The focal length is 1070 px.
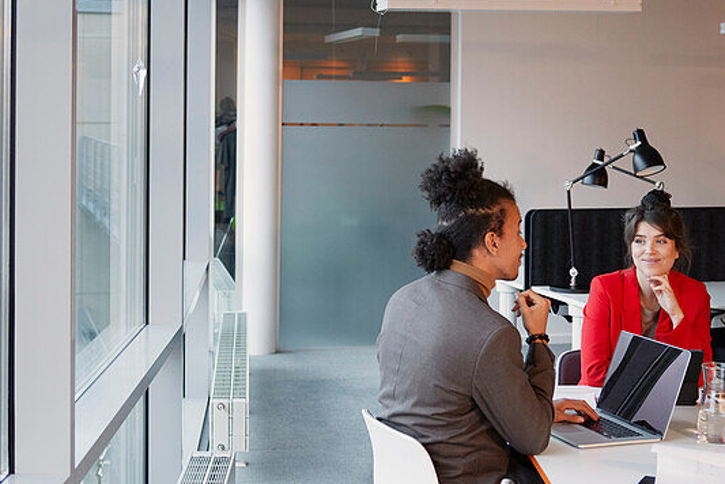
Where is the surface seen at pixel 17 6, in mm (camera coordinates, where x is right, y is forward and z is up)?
(-722, 2190, 493)

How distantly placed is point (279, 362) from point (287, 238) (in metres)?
1.03

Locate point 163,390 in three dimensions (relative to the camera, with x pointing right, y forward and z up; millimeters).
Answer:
(-844, 4508, -632)

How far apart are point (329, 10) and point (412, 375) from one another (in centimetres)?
580

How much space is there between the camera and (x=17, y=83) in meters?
2.18

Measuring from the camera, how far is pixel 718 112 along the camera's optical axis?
8.61 meters

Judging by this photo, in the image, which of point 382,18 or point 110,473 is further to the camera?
point 382,18

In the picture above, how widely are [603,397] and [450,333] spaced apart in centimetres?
63

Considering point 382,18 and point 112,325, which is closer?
point 112,325

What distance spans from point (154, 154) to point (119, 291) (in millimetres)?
837

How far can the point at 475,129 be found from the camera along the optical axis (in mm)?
8115

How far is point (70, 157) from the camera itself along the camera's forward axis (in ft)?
7.17

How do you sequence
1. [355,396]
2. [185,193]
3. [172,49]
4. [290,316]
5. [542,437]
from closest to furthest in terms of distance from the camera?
[542,437] < [172,49] < [185,193] < [355,396] < [290,316]

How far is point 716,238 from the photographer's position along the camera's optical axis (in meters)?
7.19

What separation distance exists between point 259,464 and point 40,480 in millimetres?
3007

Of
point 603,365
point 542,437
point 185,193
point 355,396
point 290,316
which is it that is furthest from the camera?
point 290,316

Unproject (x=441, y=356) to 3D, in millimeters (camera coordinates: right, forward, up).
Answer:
(194, 2704, -286)

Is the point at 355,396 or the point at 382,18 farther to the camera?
the point at 382,18

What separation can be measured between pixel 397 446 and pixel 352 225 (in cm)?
565

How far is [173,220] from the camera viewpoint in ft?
14.5

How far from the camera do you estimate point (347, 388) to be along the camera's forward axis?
688 cm

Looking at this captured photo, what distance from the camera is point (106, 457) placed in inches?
138

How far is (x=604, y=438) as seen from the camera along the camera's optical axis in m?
2.81
